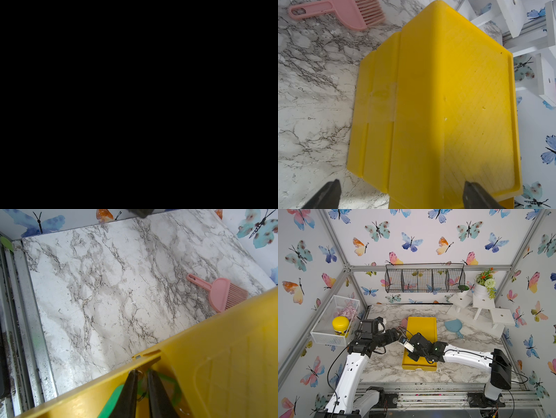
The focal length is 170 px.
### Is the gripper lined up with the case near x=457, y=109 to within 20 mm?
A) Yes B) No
B)

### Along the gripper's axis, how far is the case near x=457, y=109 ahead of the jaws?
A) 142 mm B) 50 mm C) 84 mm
C)

